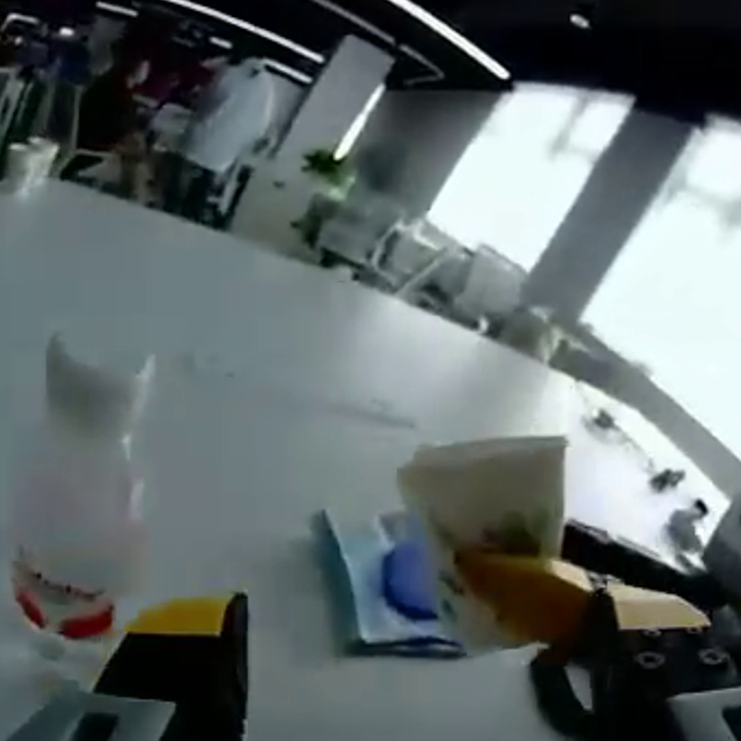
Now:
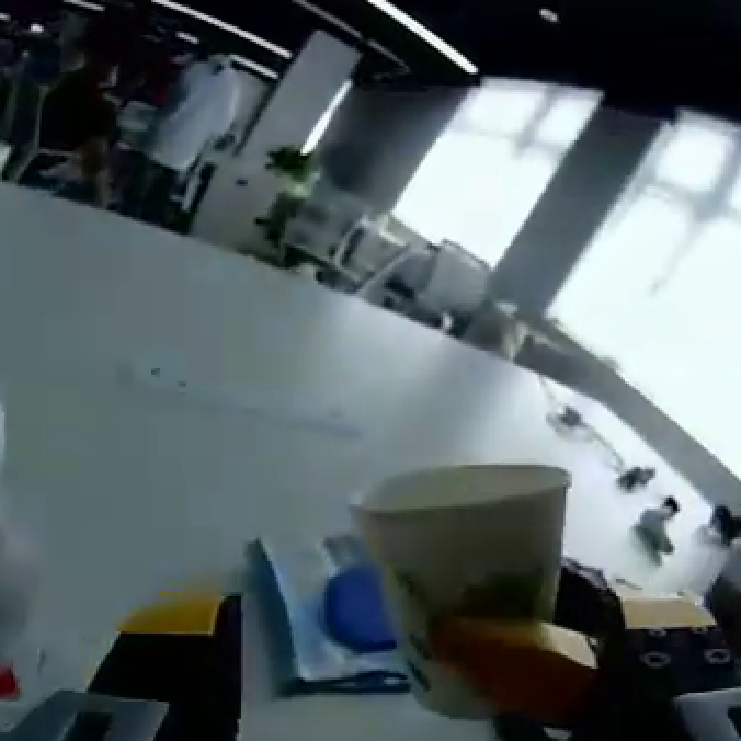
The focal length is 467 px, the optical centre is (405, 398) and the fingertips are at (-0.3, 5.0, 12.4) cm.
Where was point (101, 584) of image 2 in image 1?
[171, 550]
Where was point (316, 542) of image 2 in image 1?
[372, 519]
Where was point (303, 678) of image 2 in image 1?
[364, 639]
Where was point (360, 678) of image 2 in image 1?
[412, 642]
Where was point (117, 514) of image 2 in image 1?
[182, 486]
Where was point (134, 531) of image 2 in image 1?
[201, 502]
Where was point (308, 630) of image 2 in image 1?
[367, 595]
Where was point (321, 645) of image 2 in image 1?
[379, 610]
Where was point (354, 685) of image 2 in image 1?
[407, 648]
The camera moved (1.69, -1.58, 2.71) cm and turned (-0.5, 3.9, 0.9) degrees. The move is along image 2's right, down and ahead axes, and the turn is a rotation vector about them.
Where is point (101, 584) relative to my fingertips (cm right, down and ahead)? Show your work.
Same point in image 1: (171, 550)
Lens distortion: too large to triangulate
Depth by eye ≈ 22.0 cm
Right of the camera ≈ -18.2 cm
Down from the camera ≈ 11.2 cm
Offset = (right, down, depth) - fingertips = (-18.2, 11.2, 22.0) - (-0.3, 5.0, 12.4) = (-17.9, 6.2, 9.6) cm
Would closing now pinch that exact spot? no
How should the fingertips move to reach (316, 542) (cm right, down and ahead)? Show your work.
Same point in image 1: (372, 519)
Lens distortion: too large to triangulate
Depth by eye ≈ 34.6 cm
Right of the camera ≈ -6.9 cm
Down from the camera ≈ 11.2 cm
Offset = (right, down, depth) - fingertips = (-6.9, 11.2, 34.6) - (-0.3, 5.0, 12.4) = (-6.6, 6.2, 22.2) cm
Would closing now pinch that exact spot? no
